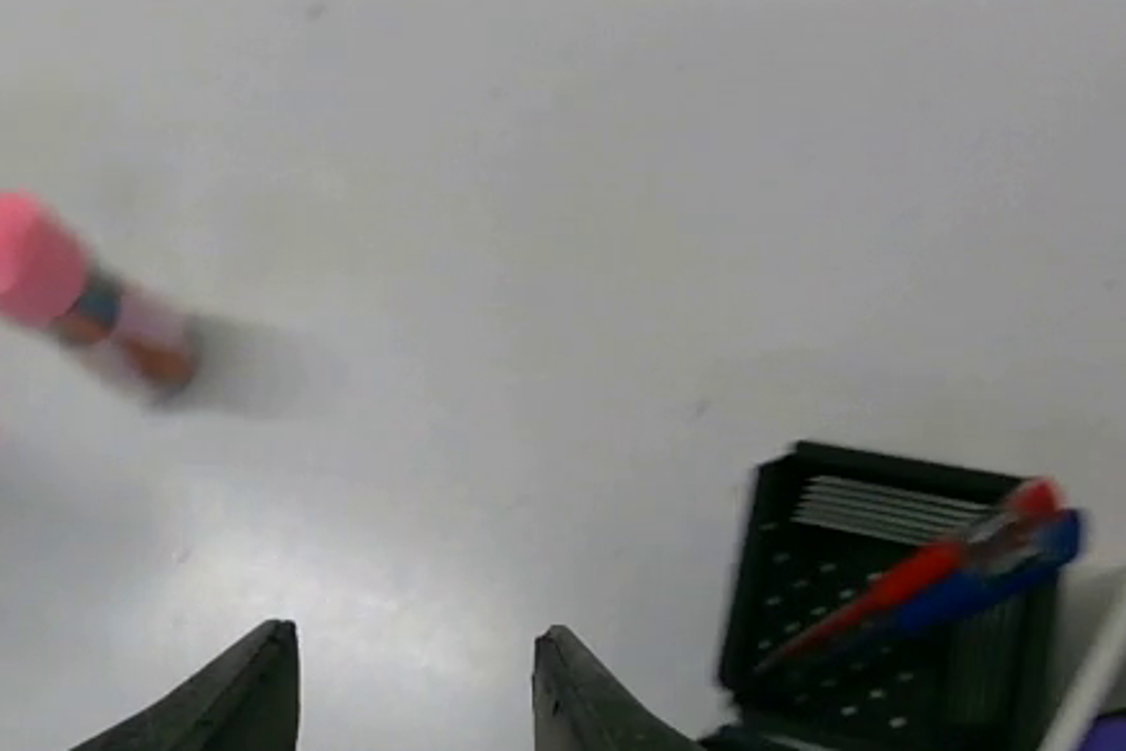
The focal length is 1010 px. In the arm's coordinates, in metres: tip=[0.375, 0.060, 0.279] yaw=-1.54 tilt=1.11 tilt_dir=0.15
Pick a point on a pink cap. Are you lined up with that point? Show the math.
Pink cap: at (8, 253)
Spot straight below the gripper: (593, 711)
Offset right in the image ~ -0.184 m
Offset up in the image ~ 0.153 m
Image right, in the arm's axes = (cos(yaw), sin(yaw)) = (cos(-1.54), sin(-1.54)) = (0.031, -1.000)
Image up, in the arm's axes = (-sin(yaw), cos(yaw)) = (1.000, 0.031)
Move = offset right * image right + offset up * image up = -0.184 * (0.031, -1.000) + 0.153 * (1.000, 0.031) = (0.147, 0.189) m
New position = tip + move = (0.375, 0.060) + (0.147, 0.189) = (0.522, 0.249) m
Distance to move = sqrt(0.147**2 + 0.189**2) = 0.239 m
Lined up (within 0.02 m)? 0.239 >= 0.02, so no
